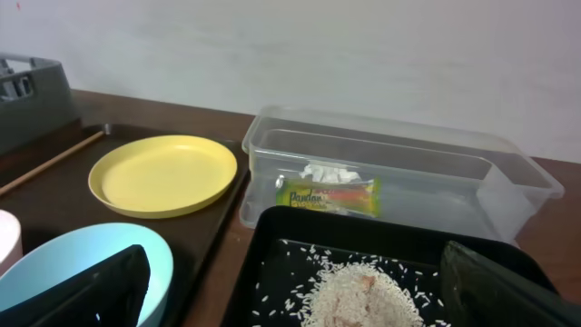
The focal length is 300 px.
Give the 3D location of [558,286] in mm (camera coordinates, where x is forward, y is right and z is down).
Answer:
(300, 278, 128)

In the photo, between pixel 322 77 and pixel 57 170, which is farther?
pixel 322 77

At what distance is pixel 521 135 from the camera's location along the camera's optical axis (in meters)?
0.545

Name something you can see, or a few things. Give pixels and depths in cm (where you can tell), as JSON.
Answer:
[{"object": "tub", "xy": [508, 177], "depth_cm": 34.7}, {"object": "blue bowl", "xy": [82, 263]}, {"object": "plate", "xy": [163, 174], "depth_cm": 40.3}]

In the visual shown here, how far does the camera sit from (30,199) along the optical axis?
343 mm

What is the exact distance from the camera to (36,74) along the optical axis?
46.5 centimetres

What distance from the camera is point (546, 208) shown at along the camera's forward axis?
42.0 centimetres

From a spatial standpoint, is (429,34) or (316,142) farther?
(429,34)

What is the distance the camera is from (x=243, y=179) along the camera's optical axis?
407 millimetres

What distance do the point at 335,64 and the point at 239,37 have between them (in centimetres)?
18.8

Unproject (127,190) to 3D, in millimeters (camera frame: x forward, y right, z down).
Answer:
(369, -202, 36)

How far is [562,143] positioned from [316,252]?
0.546 meters

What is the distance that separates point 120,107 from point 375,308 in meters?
0.597

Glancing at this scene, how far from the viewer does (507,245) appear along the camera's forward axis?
281mm

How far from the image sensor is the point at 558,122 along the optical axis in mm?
523

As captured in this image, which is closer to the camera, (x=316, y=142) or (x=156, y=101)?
(x=316, y=142)

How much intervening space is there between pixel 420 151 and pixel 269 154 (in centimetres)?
22.1

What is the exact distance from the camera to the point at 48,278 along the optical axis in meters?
0.232
